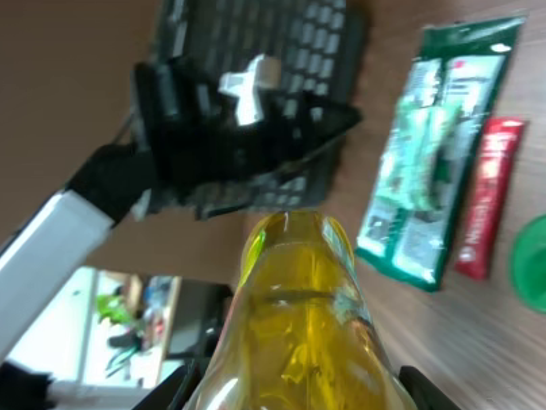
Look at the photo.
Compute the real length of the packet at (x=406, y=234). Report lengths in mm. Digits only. 290
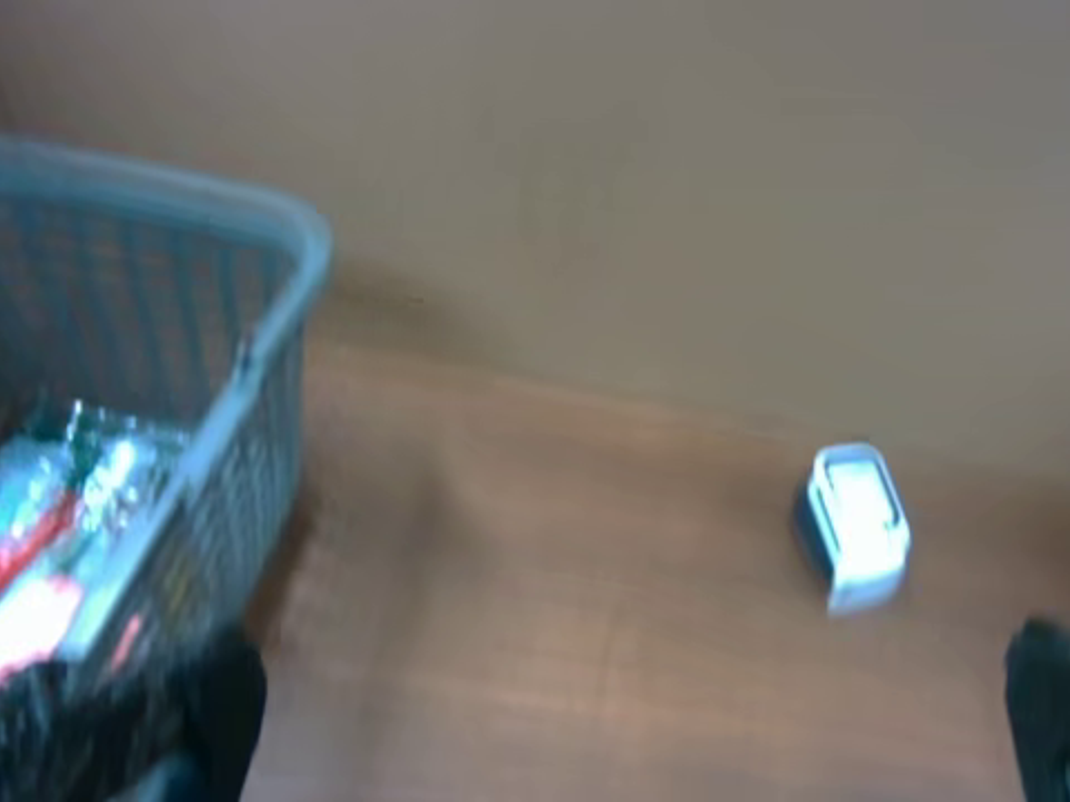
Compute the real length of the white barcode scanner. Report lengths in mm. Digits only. 167
